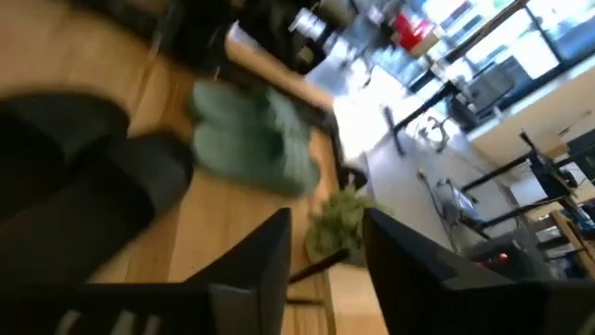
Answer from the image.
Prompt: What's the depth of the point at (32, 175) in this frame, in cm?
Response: 29.1cm

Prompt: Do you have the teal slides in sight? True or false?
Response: true

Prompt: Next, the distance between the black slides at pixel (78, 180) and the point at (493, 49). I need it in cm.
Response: 522.1cm

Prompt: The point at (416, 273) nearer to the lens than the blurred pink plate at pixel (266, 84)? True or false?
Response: I don't see the blurred pink plate anywhere in the frame.

